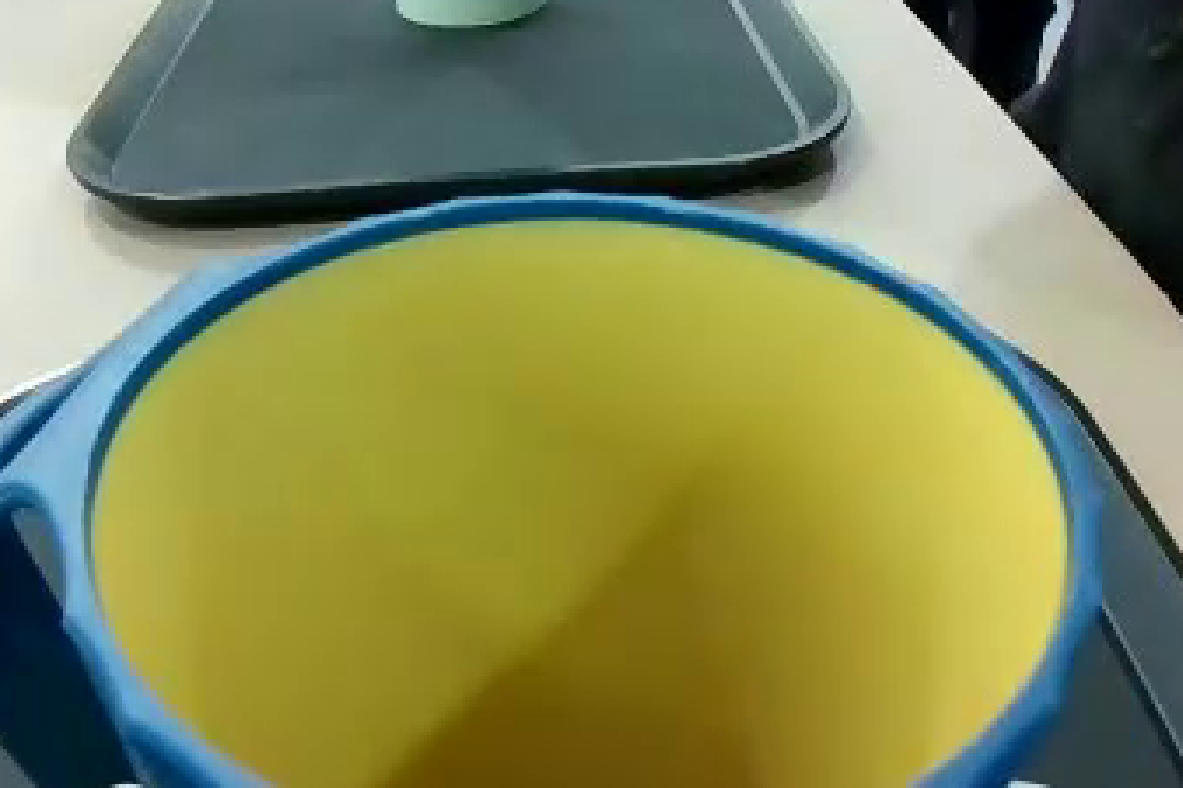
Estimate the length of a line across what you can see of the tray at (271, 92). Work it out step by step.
True size ≈ 26.6 cm
Edges: (111, 77), (806, 32)
Apparent size = √((806 - 111)² + (77 - 32)²) = 696 px
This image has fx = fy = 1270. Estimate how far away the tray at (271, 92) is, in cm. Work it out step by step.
Distance from the camera = focal length · true size / apparent size = 1270 · 26.6 / 696 = 48.5 cm
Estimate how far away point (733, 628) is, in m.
0.132
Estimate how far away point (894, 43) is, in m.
0.494
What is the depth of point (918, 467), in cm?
10.9
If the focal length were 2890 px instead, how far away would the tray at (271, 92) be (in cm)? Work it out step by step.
Distance from the camera = focal length · true size / apparent size = 2890 · 26.6 / 696 = 110.5 cm
